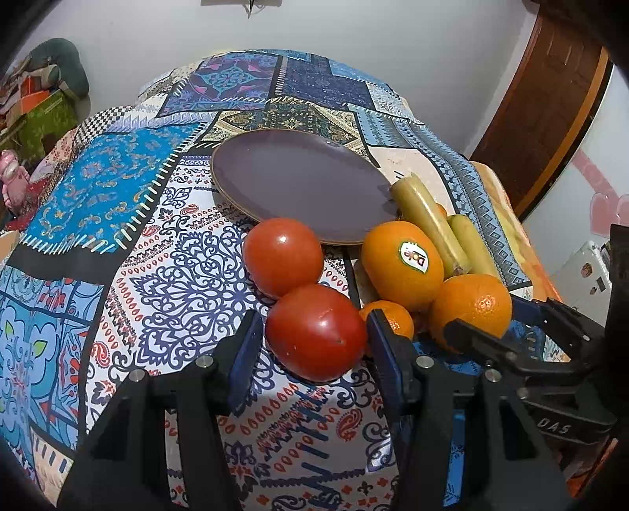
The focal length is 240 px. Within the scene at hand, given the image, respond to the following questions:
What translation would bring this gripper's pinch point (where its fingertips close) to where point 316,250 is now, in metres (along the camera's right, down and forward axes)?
(0.001, -0.036, 0.003)

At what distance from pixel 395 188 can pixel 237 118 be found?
0.857 ft

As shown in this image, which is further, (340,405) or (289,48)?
(289,48)

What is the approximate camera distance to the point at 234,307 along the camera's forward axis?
0.133 m

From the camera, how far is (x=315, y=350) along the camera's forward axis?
0.319 feet

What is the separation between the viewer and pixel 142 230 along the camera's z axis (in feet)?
0.518

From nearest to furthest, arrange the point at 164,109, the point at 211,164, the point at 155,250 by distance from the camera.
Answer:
the point at 155,250 < the point at 211,164 < the point at 164,109

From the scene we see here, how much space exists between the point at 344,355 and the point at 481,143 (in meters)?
2.429

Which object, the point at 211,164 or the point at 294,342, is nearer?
the point at 294,342

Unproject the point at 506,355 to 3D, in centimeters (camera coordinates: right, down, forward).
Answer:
(9.8, 5.3, 8.7)

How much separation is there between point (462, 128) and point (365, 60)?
1.171 m

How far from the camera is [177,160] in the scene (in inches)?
8.61

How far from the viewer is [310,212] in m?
0.208

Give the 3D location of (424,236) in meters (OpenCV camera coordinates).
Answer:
(0.070, -0.011, 0.144)

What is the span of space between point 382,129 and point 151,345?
0.461 m

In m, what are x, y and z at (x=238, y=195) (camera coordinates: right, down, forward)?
(-0.060, -0.044, 0.176)

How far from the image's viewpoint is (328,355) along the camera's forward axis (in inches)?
3.84

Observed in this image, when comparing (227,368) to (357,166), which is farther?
(357,166)

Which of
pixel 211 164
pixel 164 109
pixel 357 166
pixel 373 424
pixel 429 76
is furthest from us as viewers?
pixel 429 76

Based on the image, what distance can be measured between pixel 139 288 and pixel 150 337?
0.038 metres

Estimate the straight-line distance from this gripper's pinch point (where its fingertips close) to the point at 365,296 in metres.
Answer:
0.051

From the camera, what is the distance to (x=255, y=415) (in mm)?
90

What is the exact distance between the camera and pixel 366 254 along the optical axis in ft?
0.488

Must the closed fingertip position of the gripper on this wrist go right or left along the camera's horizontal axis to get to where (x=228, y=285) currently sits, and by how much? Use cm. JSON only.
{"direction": "left", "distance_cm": 5.4}

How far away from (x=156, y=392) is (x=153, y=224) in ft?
0.497

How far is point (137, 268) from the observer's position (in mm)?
132

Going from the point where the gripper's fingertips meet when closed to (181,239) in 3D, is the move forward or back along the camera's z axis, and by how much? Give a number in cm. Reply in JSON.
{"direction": "forward", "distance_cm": 3.1}
